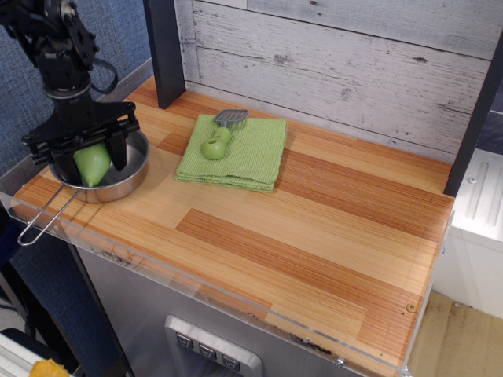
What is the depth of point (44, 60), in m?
0.37
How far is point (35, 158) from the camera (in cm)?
42.8
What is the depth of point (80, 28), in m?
0.37
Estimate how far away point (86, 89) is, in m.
0.39
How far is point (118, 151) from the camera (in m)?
0.46
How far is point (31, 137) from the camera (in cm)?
41.8
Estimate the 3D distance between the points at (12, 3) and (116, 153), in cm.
20.2
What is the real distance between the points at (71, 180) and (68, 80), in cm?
11.1
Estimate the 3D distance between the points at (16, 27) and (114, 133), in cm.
12.8
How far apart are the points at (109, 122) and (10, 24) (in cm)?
13.8
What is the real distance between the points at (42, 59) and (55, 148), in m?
0.09
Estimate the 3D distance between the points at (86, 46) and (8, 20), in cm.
7.2
